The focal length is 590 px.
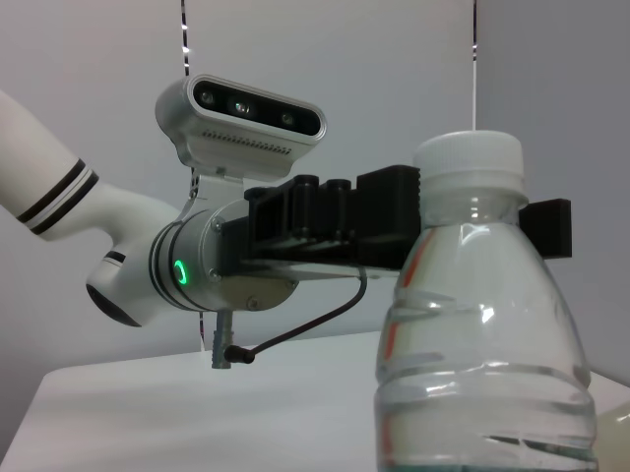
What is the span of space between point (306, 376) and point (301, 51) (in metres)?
0.42

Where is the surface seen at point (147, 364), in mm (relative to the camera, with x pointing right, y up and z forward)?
(-219, -159, 753)

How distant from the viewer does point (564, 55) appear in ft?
2.24

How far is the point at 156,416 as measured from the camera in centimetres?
58.7

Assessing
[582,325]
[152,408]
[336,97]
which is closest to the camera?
[152,408]

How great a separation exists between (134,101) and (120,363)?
1.092ft

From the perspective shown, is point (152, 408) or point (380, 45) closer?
point (152, 408)

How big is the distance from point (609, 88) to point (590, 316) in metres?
0.25

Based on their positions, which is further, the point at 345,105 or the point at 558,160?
the point at 345,105

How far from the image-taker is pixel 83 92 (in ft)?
2.45

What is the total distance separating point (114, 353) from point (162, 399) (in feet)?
0.60

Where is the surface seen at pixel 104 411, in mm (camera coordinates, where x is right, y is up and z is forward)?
(-218, -175, 605)

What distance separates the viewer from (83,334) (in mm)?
768

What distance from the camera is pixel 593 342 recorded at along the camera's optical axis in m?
0.68

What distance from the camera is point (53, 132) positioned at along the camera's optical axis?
29.25 inches

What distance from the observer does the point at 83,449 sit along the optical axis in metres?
0.52

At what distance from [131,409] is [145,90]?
395 millimetres

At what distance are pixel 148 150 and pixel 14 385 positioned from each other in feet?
1.11

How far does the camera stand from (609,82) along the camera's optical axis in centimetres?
62.1

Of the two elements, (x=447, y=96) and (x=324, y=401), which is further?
(x=447, y=96)

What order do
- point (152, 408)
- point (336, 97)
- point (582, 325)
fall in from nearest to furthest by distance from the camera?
point (152, 408), point (582, 325), point (336, 97)

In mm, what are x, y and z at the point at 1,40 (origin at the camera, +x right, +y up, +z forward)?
(-382, 235, 716)

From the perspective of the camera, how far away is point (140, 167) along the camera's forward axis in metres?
0.77
